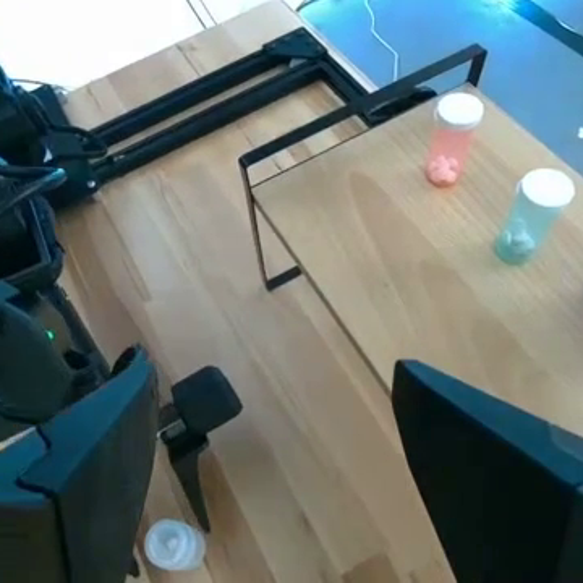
Operator: To set a sponge in the same half of the image as the white bottle at (175, 543), should the robot put it in the left or right half?
Robot: left
Operator: Going left to right through the image, is the white bottle at (175, 543) the first of the white bottle at (175, 543) and the white cap at (459, 107) you would count?
Robot: yes
